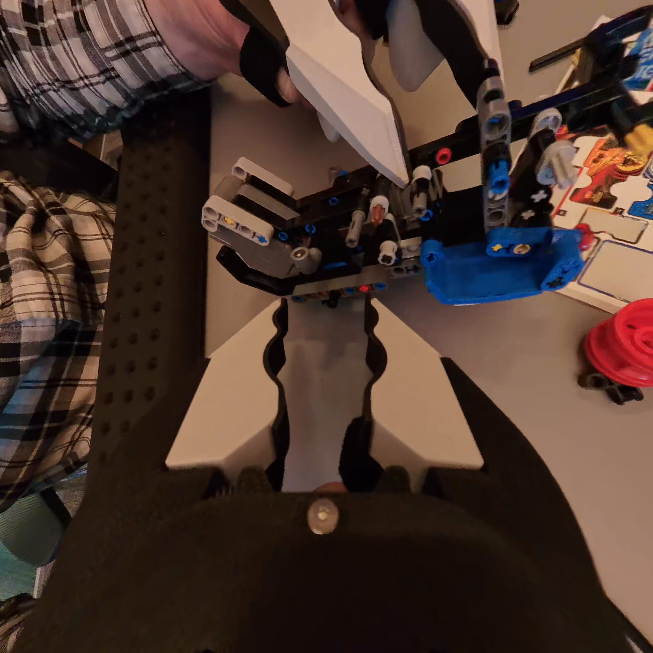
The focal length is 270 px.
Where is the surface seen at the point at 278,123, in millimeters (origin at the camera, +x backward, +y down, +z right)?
(-229, -170, -41)

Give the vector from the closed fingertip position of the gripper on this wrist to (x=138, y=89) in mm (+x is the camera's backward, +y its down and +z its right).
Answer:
(-78, -185, -159)

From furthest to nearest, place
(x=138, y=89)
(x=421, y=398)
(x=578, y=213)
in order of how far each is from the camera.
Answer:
(x=138, y=89) > (x=578, y=213) > (x=421, y=398)

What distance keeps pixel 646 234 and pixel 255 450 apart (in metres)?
0.189

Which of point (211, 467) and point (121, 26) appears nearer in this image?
point (211, 467)

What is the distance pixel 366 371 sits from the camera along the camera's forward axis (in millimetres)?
163

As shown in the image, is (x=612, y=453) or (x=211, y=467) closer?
(x=211, y=467)

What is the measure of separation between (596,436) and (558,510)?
99mm

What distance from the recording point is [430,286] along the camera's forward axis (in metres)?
0.107

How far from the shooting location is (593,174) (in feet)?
0.456

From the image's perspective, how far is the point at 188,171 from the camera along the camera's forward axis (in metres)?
0.236

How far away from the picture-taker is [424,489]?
0.214 feet

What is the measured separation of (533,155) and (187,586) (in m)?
0.129

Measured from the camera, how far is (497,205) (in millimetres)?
85

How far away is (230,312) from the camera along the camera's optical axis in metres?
0.209

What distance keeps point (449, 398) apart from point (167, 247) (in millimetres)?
231

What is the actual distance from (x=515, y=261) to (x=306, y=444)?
0.142 m

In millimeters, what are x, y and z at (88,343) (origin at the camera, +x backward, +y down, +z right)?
(-243, 15, -211)

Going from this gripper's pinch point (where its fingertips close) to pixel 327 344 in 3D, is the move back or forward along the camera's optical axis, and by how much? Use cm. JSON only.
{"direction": "forward", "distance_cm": 2.3}

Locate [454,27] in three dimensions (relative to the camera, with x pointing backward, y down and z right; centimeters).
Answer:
(-10.2, -11.1, 4.8)

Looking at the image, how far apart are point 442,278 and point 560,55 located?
0.547ft

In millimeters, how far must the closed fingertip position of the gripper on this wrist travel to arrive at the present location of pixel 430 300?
59

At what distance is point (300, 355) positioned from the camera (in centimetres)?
18.1

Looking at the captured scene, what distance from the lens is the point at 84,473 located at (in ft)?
0.990

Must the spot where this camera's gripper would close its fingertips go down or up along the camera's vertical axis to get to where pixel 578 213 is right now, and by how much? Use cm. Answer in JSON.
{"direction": "up", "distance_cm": 4.2}

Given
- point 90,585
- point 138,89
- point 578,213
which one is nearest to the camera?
point 90,585

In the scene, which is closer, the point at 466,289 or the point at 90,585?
the point at 90,585
